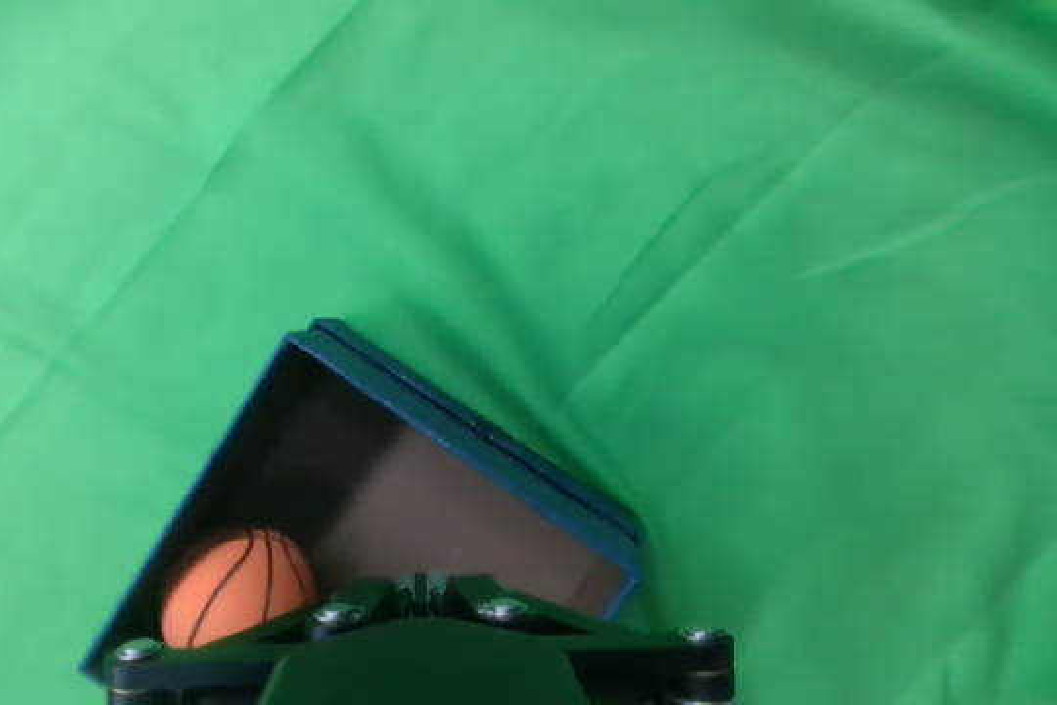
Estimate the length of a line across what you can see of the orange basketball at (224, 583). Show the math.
True span ≈ 5.6 cm
Endpoints: (160, 608), (303, 554)
Span in pixels = sqrt((303 - 160)^2 + (608 - 554)^2) = 153 px
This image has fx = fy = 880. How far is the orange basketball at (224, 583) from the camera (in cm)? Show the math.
Depth = focal length * true span / span in pixels = 880 * 5.6 / 153 = 32.2 cm
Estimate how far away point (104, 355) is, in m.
0.40
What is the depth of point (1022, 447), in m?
0.35
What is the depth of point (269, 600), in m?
0.33
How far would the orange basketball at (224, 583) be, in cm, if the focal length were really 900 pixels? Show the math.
Depth = focal length * true span / span in pixels = 900 * 5.6 / 153 = 32.9 cm
